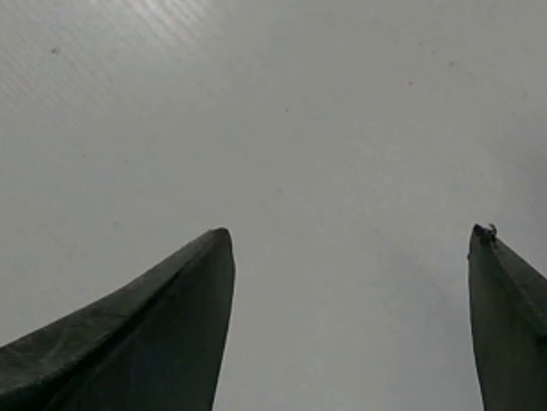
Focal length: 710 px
distance camera pixel (387, 401)
12.4 inches.
distance camera pixel (252, 345)
12.7 inches.
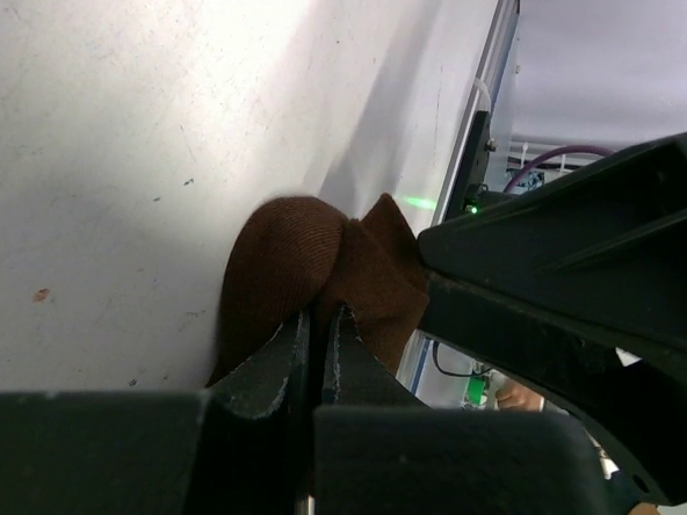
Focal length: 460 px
distance camera pixel (163, 287)
4.0 inches.
distance camera pixel (429, 357)
15.4 inches.
